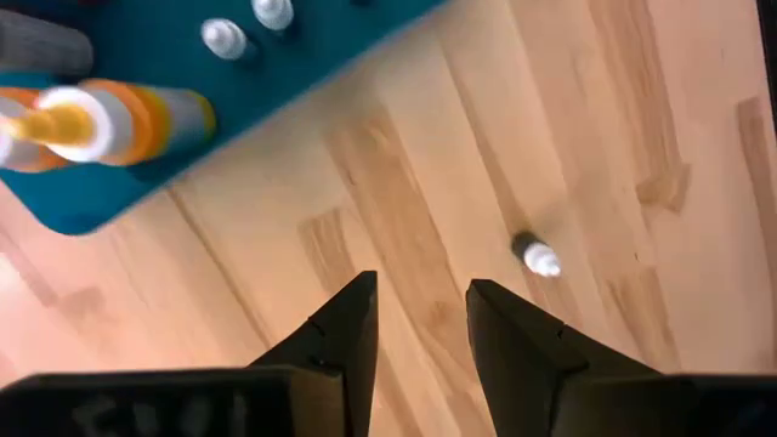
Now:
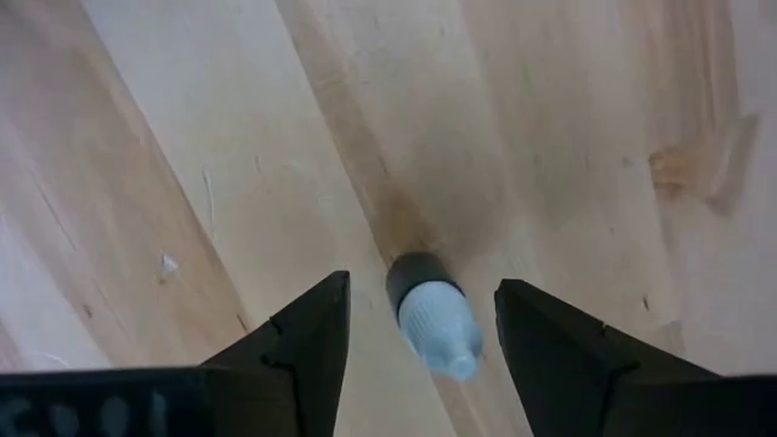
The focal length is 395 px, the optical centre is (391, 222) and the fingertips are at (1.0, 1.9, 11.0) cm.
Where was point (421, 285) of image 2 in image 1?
[532, 244]
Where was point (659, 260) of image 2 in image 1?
[643, 235]
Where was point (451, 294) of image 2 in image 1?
[544, 247]
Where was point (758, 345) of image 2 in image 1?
[702, 279]
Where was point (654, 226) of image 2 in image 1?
[640, 219]
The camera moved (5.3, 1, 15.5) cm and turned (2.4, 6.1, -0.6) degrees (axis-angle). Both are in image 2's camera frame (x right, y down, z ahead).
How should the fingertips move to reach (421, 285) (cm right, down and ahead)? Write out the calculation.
Same point in image 1: (532, 244)
Lens distortion: small
Corrected for the turn = (532, 244) rotated by (-2.4, -6.1, 0.6) degrees = (486, 261)
Parallax in x = 486 - 421 = 65 px
Pixels from centre = 486 - 391 = 95 px
Depth = (focal length · move right - pixels from centre · move ahead) / parallax = (395 · 5.3 - 95 · 15.5) / 65 = (2093.5 - 1472.5) / 65 = 621 / 65 = 9.6 cm
Right of the camera = (x - centre x) · depth / focal length = (421 - 391) · 9.6 / 395 = 0.7 cm
Down from the camera = (y - centre y) · depth / focal length = (285 - 222) · 9.6 / 395 = 1.5 cm
Offset = (right, down, depth) - fingertips = (0.7, 1.5, 9.6) - (1.0, 1.9, 11.0) = (-0.3, -0.4, -1.4) cm
Between the fingers? yes
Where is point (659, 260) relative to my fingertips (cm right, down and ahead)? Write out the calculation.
Same point in image 1: (643, 235)
Lens distortion: small
Corrected for the turn = (643, 235) rotated by (-2.4, -6.1, 0.6) degrees = (588, 253)
Parallax in x = 588 - 659 = -71 px
Pixels from centre = 588 - 391 = 197 px
Depth = (focal length · move right - pixels from centre · move ahead) / parallax = (395 · 5.3 - 197 · 15.5) / (-71) = (2093.5 - 3053.5) / (-71) = -960 / (-71) = 13.5 cm
Right of the camera = (x - centre x) · depth / focal length = (659 - 391) · 13.5 / 395 = 9.2 cm
Down from the camera = (y - centre y) · depth / focal length = (260 - 222) · 13.5 / 395 = 1.3 cm
Offset = (right, down, depth) - fingertips = (9.2, 1.3, 13.5) - (1.0, 1.9, 11.0) = (8.2, -0.6, 2.5) cm
Between the fingers? no
